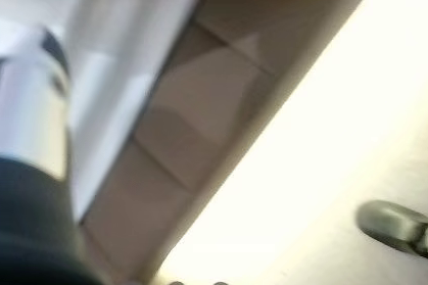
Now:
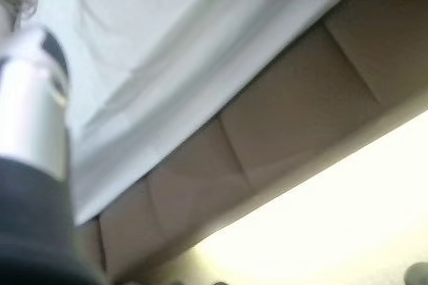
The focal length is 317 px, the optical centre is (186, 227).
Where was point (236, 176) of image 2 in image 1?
[173, 186]
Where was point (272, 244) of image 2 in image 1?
[231, 240]
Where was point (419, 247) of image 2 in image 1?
[356, 191]
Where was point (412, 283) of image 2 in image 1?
[364, 225]
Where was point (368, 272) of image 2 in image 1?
[324, 230]
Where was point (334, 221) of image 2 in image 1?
[276, 196]
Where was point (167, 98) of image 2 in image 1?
[74, 135]
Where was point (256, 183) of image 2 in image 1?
[195, 186]
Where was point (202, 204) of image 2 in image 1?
[151, 226]
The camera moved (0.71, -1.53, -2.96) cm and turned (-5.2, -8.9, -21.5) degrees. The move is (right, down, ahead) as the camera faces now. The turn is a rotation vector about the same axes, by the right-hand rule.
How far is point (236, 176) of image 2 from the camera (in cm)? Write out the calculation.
Match in image 1: (173, 186)
Lens distortion: small
With the camera's turn undone = (173, 186) rotated by (5.2, 8.9, 21.5) degrees = (243, 164)
Disparity in y = 164 - 176 = -12 px
Pixels from centre = 164 - 227 = -63 px
Depth = (focal length · move down - pixels from centre · move ahead) / disparity = (317 · (-1.53) - (-63) · (-2.96)) / (-12) = (-485.01 - 186.48) / (-12) = -671.49 / (-12) = 56.0 cm
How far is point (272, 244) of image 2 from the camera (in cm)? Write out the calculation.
Match in image 1: (231, 240)
Lens distortion: small
With the camera's turn undone = (231, 240) rotated by (5.2, 8.9, 21.5) degrees = (279, 237)
Disparity in x = 279 - 272 = 7 px, too small to triangulate
Depth by eye ≈ 69.2 cm
